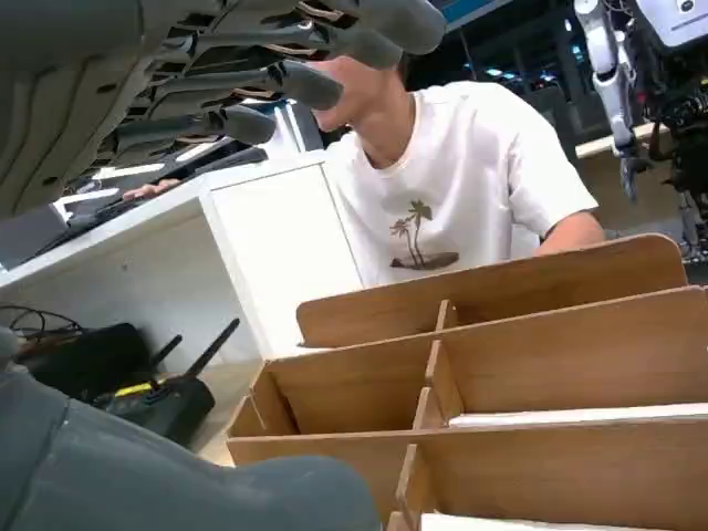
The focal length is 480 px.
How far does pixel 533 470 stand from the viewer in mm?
162

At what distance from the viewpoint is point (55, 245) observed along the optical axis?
57.4 centimetres

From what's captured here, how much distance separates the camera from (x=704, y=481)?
0.466 feet

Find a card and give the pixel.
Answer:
[589,416]

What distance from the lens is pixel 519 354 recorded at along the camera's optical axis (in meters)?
0.201

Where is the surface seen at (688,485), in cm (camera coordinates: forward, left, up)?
(14.4, -9.7, -6.4)

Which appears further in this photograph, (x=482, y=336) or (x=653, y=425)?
(x=482, y=336)

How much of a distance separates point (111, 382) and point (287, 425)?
1.906ft

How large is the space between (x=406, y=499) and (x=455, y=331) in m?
0.074

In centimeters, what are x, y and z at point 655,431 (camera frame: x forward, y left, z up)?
(14.3, -8.8, -4.9)

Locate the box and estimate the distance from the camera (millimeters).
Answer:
[522,366], 202 millimeters

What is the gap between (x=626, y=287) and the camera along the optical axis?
0.199 meters

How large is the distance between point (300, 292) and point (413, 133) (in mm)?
437

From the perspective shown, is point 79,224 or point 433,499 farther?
point 79,224

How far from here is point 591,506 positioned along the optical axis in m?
0.157

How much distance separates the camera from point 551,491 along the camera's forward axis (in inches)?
6.35

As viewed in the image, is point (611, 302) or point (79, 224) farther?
point (79, 224)

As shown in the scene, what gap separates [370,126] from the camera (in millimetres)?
774

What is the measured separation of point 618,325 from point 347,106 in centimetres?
61.6
